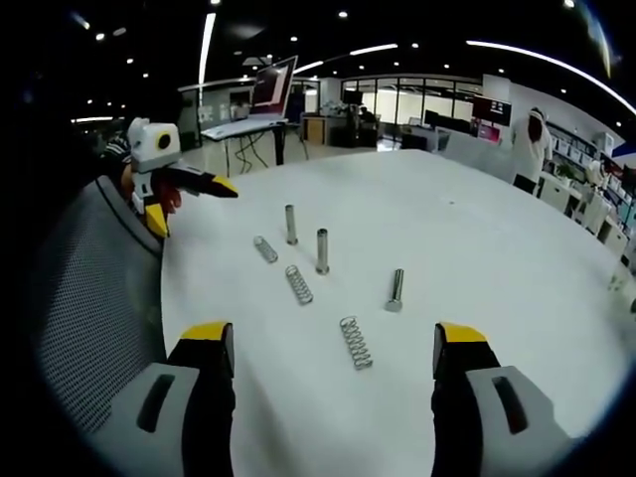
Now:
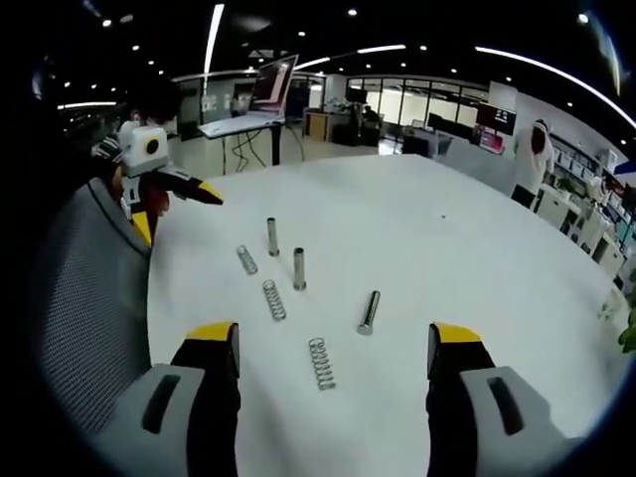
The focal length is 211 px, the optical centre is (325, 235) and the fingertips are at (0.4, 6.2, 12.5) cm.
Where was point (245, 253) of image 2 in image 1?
[263, 243]
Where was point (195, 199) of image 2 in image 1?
[208, 193]
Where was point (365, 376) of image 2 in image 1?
[400, 351]
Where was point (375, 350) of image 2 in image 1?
[406, 324]
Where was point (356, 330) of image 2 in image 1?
[384, 307]
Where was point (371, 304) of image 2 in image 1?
[397, 282]
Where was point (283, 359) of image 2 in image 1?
[314, 342]
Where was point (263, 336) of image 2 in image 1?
[288, 321]
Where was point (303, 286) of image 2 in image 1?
[326, 270]
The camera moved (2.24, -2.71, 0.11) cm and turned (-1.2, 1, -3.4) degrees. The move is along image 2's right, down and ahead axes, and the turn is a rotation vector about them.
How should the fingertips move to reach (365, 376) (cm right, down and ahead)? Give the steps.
Match in image 1: (400, 351)
Lens distortion: too large to triangulate
Depth by eye ≈ 16.6 cm
Right of the camera ≈ 3.8 cm
Down from the camera ≈ 13.4 cm
Offset = (right, down, depth) − fingertips = (3.8, 13.4, 16.6) − (0.4, 6.2, 12.5) = (3.4, 7.2, 4.1) cm
Between the fingers? no
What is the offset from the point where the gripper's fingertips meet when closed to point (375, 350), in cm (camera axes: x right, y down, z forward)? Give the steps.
Match in image 1: (406, 324)
Lens distortion: too large to triangulate
Depth by eye ≈ 19.0 cm
Right of the camera ≈ 5.1 cm
Down from the camera ≈ 11.8 cm
Offset = (right, down, depth) − fingertips = (5.1, 11.8, 19.0) − (0.4, 6.2, 12.5) = (4.7, 5.6, 6.5) cm
Between the fingers? no
